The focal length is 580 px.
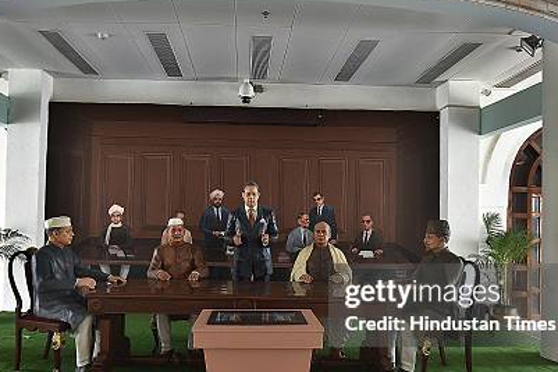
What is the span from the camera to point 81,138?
9036mm

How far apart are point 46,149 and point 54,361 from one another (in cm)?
495

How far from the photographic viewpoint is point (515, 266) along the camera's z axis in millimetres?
8312

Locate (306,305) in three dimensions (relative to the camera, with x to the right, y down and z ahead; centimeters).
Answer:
(21, 89, 430)

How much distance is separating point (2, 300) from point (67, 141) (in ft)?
8.48

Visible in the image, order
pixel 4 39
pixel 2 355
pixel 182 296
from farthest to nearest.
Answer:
1. pixel 4 39
2. pixel 2 355
3. pixel 182 296

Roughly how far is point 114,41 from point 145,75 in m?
1.69

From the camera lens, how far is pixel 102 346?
14.6 feet

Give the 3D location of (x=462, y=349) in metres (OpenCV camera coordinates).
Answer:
(1.66, 1.48, 5.31)

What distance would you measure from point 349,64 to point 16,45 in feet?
14.3

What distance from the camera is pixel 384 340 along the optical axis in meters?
4.71

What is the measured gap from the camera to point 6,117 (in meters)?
8.16

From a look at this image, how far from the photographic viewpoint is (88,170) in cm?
903

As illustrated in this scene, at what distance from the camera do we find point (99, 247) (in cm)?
883

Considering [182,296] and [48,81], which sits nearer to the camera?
[182,296]

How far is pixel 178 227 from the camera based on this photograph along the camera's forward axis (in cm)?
554

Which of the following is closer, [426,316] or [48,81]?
[426,316]

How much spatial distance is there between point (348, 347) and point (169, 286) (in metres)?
2.14

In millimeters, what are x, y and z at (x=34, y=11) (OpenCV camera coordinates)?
(-2534, -1796, 5984)

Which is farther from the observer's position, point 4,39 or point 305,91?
point 305,91

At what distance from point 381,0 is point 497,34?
292 centimetres

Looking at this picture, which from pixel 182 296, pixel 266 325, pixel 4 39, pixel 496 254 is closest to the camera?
pixel 266 325

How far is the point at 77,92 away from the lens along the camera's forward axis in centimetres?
885
